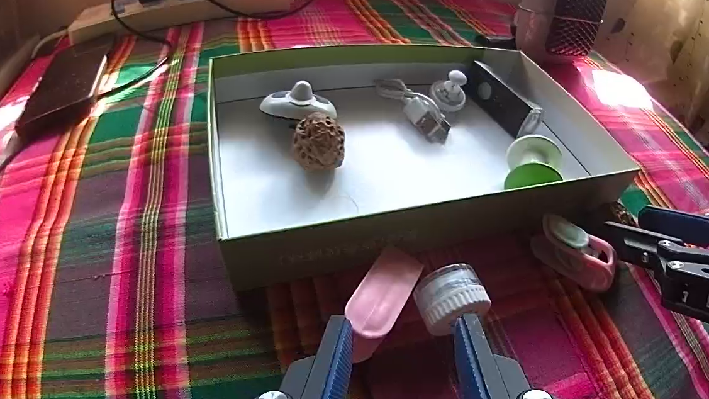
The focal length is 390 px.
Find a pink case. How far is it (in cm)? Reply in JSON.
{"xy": [386, 287], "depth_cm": 13.9}
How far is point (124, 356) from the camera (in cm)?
12.1
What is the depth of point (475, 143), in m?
0.248
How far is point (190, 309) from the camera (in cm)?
14.1
